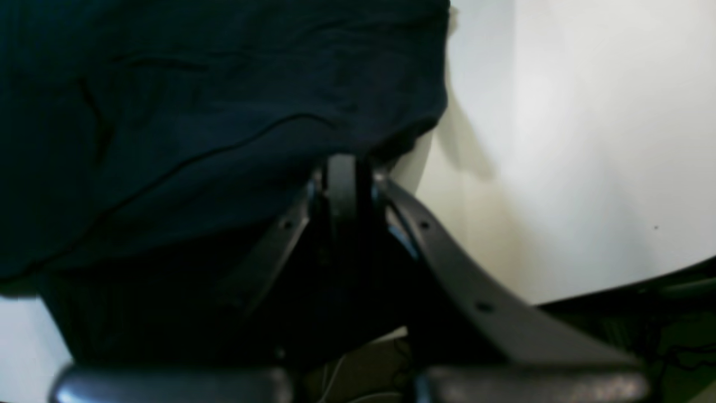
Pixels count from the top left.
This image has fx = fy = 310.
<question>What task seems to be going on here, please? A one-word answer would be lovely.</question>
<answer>Folding</answer>
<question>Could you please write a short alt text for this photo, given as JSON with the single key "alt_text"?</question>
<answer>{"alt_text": "A dark gripper over a piece of dark fabric on a white surface, seen from a wrist camera"}</answer>
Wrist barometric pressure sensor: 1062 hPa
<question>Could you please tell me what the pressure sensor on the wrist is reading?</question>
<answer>It reads 1062 hPa.</answer>
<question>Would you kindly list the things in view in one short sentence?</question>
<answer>I can see dark fabric, a white surface, a black gripper and some cables near the bottom.</answer>
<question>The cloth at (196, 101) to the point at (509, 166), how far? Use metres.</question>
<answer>0.233 m</answer>
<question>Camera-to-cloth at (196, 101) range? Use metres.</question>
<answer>0.212 m</answer>
